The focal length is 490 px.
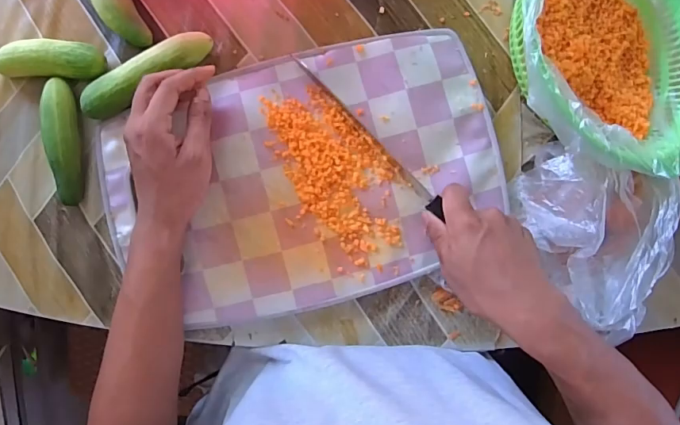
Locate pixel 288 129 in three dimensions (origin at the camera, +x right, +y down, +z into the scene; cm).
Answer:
(-4.5, -7.2, 42.1)

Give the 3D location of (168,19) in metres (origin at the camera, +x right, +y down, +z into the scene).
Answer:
(-0.160, -0.182, 0.417)

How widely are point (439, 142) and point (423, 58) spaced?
3.05 inches

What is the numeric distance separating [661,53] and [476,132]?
0.24 metres

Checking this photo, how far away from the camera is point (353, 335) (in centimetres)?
44.8

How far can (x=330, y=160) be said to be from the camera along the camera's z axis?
42.6cm

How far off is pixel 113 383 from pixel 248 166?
0.736ft

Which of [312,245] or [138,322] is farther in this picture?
[312,245]

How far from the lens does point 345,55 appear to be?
425mm

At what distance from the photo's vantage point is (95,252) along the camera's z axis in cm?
41.7

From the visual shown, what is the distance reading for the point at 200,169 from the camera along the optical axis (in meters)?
0.36

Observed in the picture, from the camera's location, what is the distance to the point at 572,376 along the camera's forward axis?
333 millimetres

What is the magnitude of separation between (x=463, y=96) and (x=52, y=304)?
0.44m

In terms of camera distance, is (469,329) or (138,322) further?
(469,329)

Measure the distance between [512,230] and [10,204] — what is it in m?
0.46

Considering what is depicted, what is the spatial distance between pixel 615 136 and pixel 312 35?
0.29 meters

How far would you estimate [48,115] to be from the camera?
375 millimetres

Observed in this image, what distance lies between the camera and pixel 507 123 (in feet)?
1.52

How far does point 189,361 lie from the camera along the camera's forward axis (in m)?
0.52

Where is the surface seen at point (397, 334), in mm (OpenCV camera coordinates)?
(57, 116, 455)
